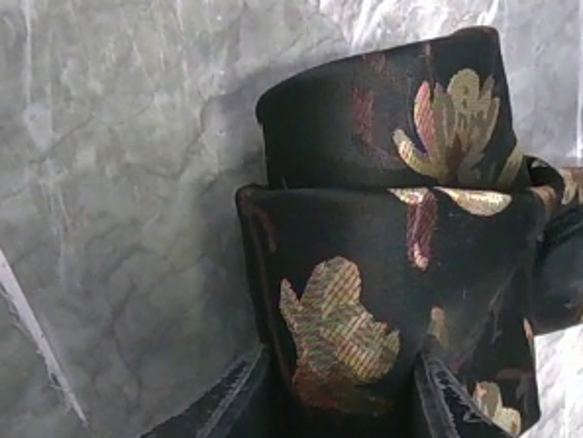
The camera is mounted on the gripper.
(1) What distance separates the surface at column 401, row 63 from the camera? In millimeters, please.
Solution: The depth is 138 millimeters.
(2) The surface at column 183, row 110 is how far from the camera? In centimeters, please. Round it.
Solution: I'd say 16 centimeters.
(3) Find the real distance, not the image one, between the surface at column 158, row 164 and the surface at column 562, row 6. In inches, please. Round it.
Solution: ~6 inches
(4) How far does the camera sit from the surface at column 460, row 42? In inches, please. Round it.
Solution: 6 inches or so.
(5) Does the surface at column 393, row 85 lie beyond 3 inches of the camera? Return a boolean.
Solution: True
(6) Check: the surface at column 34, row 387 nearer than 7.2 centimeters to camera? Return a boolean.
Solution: False
